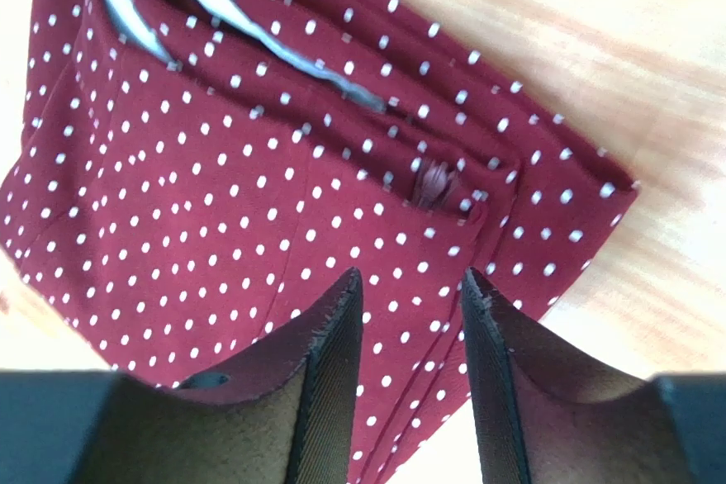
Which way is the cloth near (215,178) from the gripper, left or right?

I'd say left.

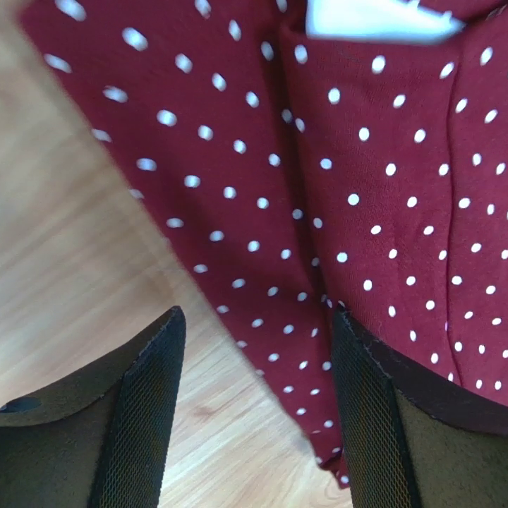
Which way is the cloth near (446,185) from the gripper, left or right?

I'd say right.

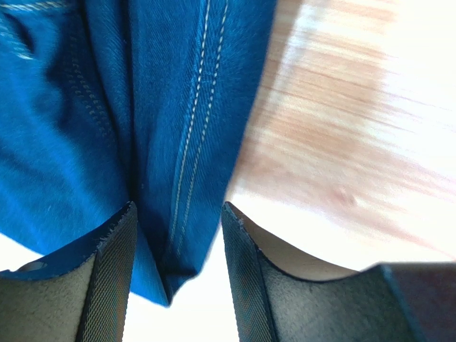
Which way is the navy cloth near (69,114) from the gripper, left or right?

I'd say left.

